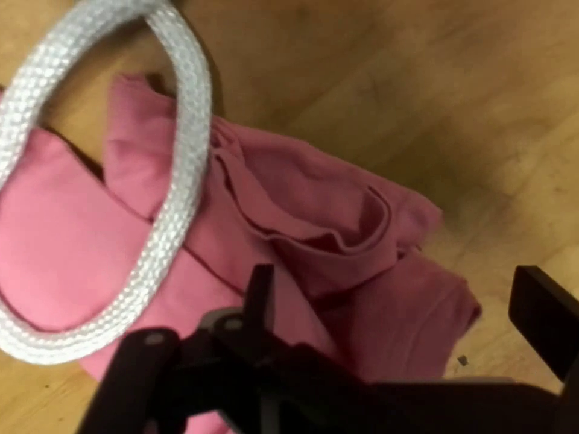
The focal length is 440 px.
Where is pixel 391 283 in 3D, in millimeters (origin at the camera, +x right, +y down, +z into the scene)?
(45, 29, 192)

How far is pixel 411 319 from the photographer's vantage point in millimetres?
184

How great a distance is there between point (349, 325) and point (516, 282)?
7.2 centimetres

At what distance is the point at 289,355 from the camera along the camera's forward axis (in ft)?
0.310

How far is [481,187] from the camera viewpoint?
206 mm

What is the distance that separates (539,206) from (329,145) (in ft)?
0.347

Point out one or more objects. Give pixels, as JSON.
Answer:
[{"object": "white rope", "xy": [193, 123]}]

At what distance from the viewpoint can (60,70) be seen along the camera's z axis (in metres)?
0.180

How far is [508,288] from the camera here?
8.54 inches

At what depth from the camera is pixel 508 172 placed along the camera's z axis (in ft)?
0.670

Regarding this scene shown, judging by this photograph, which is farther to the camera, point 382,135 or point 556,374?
point 382,135

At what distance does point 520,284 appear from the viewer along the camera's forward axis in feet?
0.492

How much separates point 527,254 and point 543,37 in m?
0.101

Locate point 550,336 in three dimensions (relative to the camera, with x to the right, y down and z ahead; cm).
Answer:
(7.9, 3.6, 13.1)

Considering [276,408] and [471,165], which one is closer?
[276,408]

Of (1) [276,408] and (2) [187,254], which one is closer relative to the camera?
(1) [276,408]

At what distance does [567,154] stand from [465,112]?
2.11 inches

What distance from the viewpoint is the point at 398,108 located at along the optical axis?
198 mm
